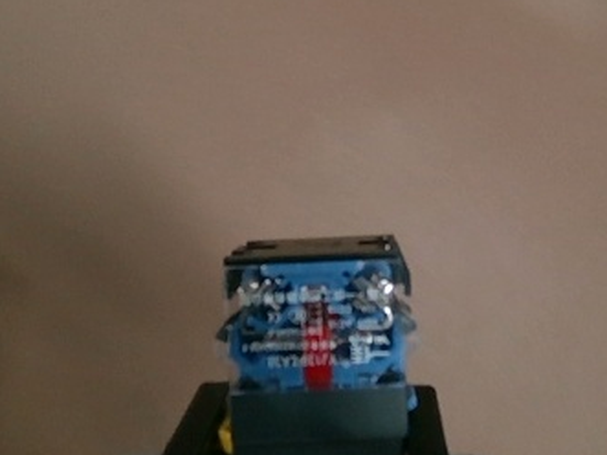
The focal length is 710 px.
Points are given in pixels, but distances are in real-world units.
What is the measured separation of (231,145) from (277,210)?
0.163 ft

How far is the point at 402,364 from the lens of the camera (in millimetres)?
133

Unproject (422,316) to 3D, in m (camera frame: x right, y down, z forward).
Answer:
(0.076, 0.056, 0.449)

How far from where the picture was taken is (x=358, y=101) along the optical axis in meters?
0.450

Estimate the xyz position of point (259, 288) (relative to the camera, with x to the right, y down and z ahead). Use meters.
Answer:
(-0.008, 0.011, 0.134)

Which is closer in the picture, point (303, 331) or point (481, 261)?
point (303, 331)

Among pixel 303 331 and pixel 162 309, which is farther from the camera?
pixel 162 309

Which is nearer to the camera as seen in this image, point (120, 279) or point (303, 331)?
point (303, 331)

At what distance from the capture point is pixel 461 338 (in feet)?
1.472

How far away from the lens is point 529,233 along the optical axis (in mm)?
449

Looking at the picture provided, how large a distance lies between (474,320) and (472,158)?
103 millimetres

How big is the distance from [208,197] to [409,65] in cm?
15.4

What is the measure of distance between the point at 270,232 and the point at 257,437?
31.6 centimetres

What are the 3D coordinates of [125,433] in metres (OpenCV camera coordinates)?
(-0.106, 0.124, 0.449)

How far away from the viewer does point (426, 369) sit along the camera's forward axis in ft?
1.472

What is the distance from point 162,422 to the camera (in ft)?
1.475

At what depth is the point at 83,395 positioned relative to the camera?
450 millimetres

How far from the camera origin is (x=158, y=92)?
45.1cm

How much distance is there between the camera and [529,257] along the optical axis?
449mm

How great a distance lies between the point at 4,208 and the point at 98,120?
0.077 m

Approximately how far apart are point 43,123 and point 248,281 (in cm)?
35.8
